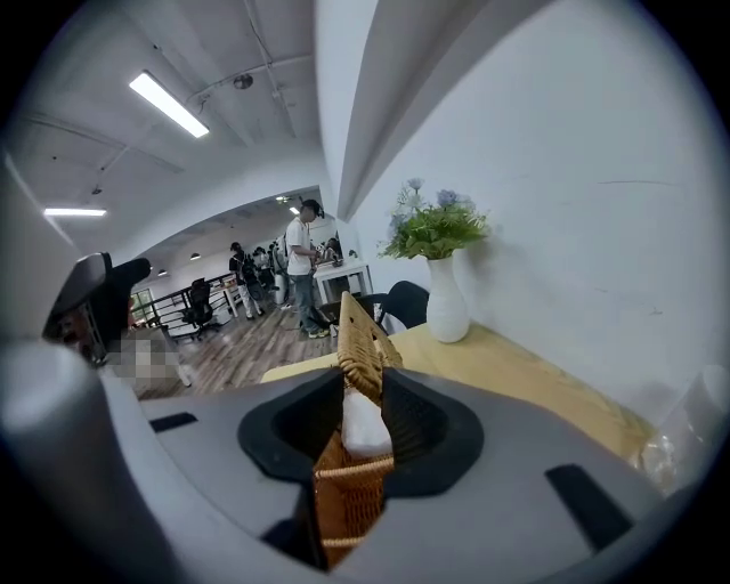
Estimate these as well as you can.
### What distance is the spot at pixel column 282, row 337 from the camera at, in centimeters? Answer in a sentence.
Seen from the camera, the spot at pixel column 282, row 337 lies at a depth of 216 centimeters.

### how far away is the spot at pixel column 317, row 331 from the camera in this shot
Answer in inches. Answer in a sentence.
Along the camera's viewing axis, the spot at pixel column 317, row 331 is 79 inches out.

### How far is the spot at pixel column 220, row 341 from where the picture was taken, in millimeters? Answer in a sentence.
In camera coordinates, the spot at pixel column 220, row 341 has a depth of 2293 millimeters.

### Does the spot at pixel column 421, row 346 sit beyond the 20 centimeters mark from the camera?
Yep

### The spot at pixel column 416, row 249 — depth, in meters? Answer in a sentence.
The range from the camera to the spot at pixel column 416, row 249 is 0.34 meters.

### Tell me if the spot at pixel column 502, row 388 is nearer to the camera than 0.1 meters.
Nope

